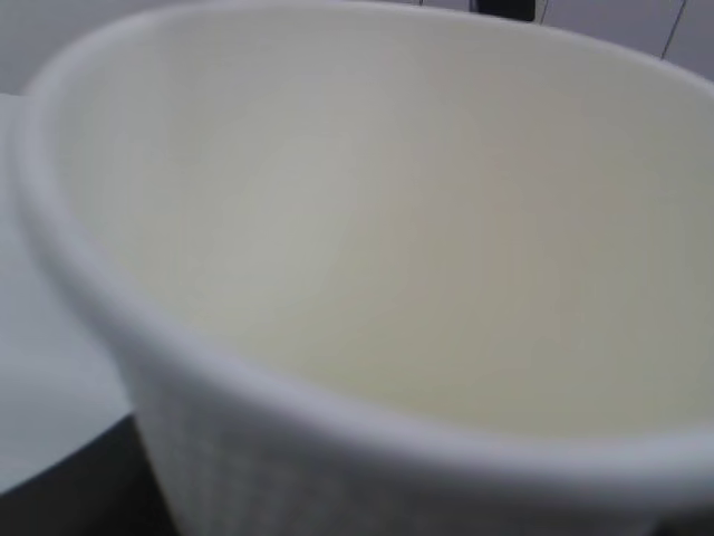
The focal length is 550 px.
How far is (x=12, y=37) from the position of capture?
24.25 inches

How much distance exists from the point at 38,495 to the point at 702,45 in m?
1.864

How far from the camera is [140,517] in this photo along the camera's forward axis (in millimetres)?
86

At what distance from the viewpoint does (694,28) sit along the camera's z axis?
59.17 inches

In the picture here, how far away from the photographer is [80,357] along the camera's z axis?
25.1 centimetres

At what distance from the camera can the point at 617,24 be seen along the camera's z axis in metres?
1.461

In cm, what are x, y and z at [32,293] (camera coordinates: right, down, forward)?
(-16.4, 2.2, 27.9)

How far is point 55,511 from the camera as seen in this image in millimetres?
66

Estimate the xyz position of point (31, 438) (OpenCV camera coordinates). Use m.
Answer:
(-0.126, 0.073, 0.214)

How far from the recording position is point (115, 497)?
0.257 ft

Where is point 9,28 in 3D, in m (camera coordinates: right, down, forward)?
(-0.386, -0.246, 0.614)

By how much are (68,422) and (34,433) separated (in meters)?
0.012

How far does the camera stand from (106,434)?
8.6cm

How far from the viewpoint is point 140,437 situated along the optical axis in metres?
0.085
